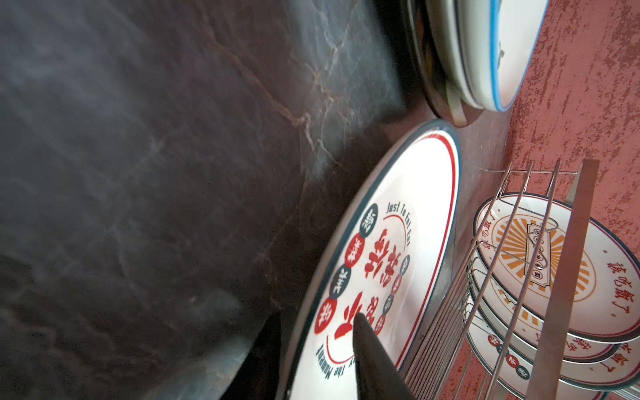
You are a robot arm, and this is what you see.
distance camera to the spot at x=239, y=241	3.2 inches
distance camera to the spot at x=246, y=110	2.8 inches
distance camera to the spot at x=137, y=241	2.4 inches
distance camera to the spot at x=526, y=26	6.4 inches
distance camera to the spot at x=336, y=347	5.3 inches
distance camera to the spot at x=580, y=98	14.3 inches
